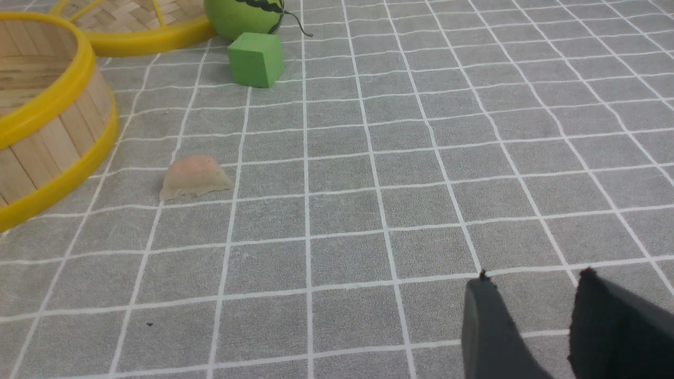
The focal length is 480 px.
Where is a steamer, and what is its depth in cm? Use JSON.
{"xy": [53, 137], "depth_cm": 30.6}
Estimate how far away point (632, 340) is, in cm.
8.5
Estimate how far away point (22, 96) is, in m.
0.37
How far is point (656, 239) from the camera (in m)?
0.28
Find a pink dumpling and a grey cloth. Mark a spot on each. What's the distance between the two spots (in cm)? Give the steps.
Pink dumpling: pixel (195, 178), depth ≈ 33.1 cm
Grey cloth: pixel (400, 158), depth ≈ 34.0 cm
Gap across the image ≈ 14.4 cm
Depth gap = 34.0 − 33.1 = 0.9 cm
Total distance = √(gap across the image² + depth gap²) = √(14.4² + 0.9²) = 14.4 cm
